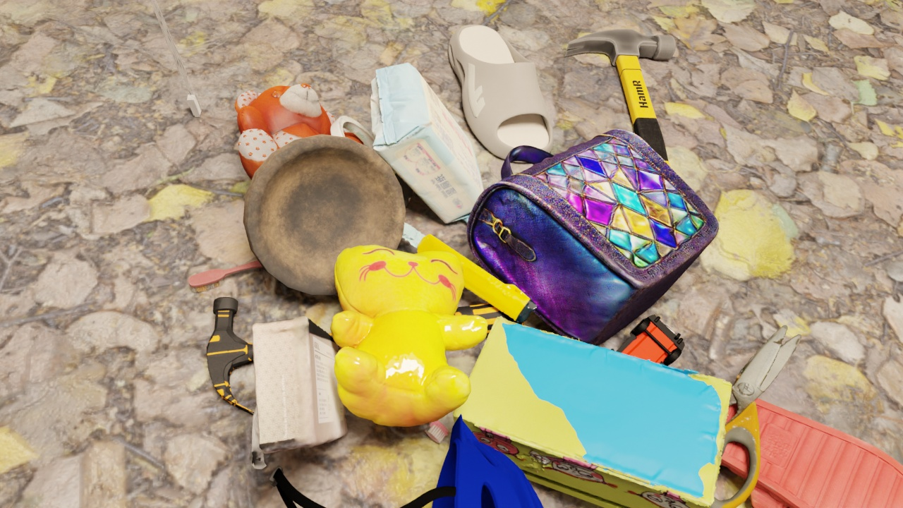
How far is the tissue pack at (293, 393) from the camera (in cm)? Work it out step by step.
Edges: (262, 323), (262, 469)
Real size across the view ≈ 11.7 cm
Size in pixels = 469 − 323 = 146 px
Focal length ≈ 650 px
Depth = focal length × real size ÷ size in pixels = 650 × 11.7 ÷ 146 = 52.1 cm
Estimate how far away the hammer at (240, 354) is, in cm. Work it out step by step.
Edges: (213, 308), (514, 318)
Real size across the view ≈ 30.4 cm
Size in pixels = √((514 − 213)² + (318 − 308)²) = 301 px
Depth = focal length × real size ÷ size in pixels = 650 × 30.4 ÷ 301 = 65.6 cm
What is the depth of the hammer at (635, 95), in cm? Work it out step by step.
Edges: (665, 34), (665, 161)
Real size across the view ≈ 17.9 cm
Size in pixels = 161 − 34 = 127 px
Depth = focal length × real size ÷ size in pixels = 650 × 17.9 ÷ 127 = 91.6 cm
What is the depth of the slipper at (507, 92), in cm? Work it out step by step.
Edges: (467, 25), (506, 156)
Real size across the view ≈ 18.7 cm
Size in pixels = √((506 − 467)² + (156 − 25)²) = 137 px
Depth = focal length × real size ÷ size in pixels = 650 × 18.7 ÷ 137 = 88.7 cm
